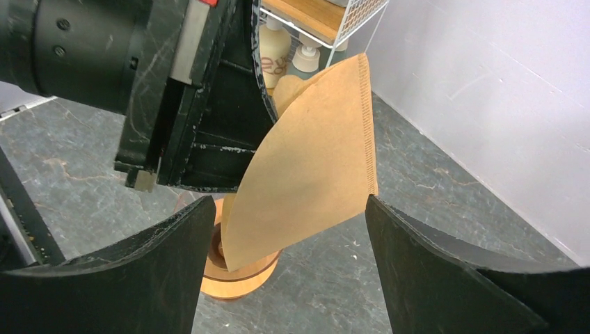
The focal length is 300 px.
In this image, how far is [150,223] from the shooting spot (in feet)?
1.609

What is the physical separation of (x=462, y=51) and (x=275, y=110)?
0.554 metres

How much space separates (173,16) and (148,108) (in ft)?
0.109

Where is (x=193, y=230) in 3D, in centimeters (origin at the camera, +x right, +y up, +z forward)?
(-3.9, -2.5, 11.7)

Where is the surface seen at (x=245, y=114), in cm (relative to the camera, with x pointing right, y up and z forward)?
(-2.3, 2.6, 14.7)

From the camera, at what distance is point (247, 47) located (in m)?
0.129

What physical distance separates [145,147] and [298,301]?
16.56 inches

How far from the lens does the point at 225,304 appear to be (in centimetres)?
44.9

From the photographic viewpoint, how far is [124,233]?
1.557 ft

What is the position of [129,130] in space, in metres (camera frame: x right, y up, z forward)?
(-0.061, 0.014, 0.110)

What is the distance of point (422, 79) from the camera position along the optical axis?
0.649 metres

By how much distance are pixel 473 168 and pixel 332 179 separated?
0.611 m

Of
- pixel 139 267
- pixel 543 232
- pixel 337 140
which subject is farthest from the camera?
pixel 543 232

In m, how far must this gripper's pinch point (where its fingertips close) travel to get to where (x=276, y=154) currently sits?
0.029

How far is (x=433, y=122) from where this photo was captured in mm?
681

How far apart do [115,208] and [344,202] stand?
44.2 cm

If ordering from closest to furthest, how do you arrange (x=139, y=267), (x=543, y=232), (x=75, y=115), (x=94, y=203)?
1. (x=139, y=267)
2. (x=94, y=203)
3. (x=75, y=115)
4. (x=543, y=232)

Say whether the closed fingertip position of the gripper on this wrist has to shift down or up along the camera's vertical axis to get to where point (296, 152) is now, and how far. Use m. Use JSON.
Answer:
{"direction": "up", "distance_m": 0.026}

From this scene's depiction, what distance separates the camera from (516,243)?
59.8 cm

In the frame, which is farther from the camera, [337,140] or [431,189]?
[431,189]

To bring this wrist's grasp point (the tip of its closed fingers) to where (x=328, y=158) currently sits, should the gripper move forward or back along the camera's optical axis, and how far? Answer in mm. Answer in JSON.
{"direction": "forward", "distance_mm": 28}

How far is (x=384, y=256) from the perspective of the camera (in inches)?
4.73

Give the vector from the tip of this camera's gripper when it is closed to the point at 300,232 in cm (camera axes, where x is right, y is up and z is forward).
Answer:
(0.7, -2.6, 5.0)

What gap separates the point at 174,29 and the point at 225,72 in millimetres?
33

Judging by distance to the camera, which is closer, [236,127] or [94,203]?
[236,127]

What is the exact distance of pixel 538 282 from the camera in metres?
0.046

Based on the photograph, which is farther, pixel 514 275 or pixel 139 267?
pixel 139 267
